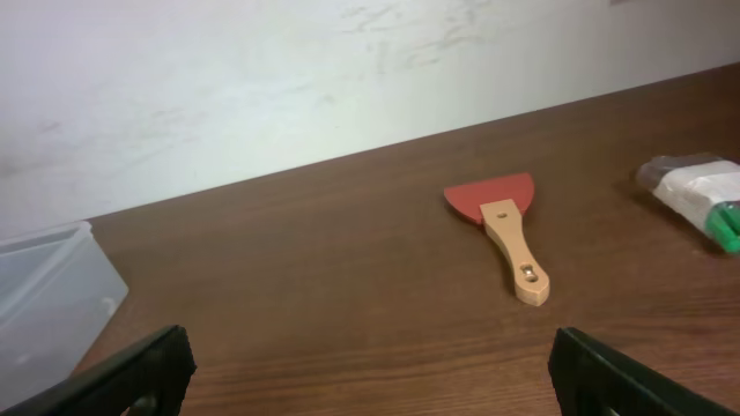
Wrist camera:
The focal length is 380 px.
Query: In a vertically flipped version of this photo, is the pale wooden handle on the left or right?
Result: Right
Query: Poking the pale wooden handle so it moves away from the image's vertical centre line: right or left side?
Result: Left
